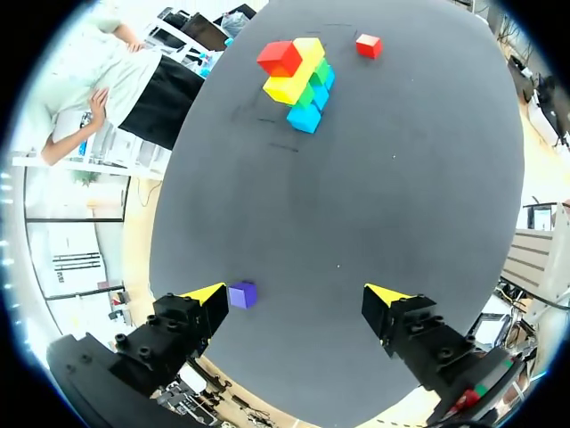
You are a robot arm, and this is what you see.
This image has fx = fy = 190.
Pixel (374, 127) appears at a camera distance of 8 in.
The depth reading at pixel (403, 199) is 8 in.
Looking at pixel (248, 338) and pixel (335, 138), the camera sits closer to pixel (335, 138).
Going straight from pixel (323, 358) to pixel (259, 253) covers 8 in.
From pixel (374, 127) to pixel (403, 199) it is 4 in.
